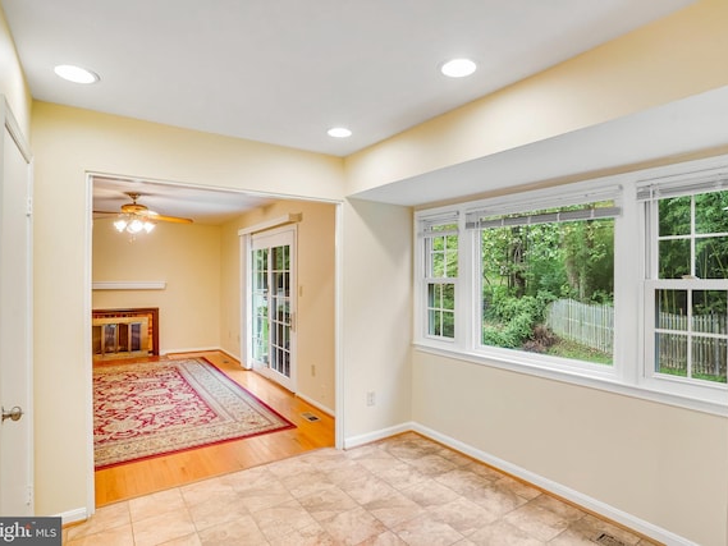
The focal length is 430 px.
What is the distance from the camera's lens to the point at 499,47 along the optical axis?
5.96 ft

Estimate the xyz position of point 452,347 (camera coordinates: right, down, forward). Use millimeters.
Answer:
(757, 633, 3605)

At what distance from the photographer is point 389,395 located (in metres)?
3.79

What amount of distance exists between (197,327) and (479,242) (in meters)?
6.05

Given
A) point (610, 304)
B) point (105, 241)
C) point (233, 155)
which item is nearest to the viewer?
point (610, 304)

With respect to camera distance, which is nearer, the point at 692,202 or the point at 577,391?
the point at 692,202

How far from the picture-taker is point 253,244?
6486 millimetres

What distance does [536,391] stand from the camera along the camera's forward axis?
2.83 meters

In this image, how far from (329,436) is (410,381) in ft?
2.84

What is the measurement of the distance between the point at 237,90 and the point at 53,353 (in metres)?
1.79

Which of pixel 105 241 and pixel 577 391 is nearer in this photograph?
pixel 577 391

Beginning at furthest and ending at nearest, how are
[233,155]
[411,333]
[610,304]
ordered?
[411,333]
[233,155]
[610,304]

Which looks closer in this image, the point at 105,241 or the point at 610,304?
the point at 610,304

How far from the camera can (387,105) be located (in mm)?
2477

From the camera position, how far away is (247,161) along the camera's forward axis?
3123 mm

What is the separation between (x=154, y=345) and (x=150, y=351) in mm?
107

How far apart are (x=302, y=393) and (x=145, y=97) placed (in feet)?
11.2

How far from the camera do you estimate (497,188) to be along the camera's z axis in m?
3.14

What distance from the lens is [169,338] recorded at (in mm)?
7632

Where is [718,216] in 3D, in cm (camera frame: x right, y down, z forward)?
(183, -29, 211)

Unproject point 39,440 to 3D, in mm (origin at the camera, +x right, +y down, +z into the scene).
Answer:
(-1789, 925, 2432)

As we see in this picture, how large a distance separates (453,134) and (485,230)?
3.70 ft

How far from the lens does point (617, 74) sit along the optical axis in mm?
1724
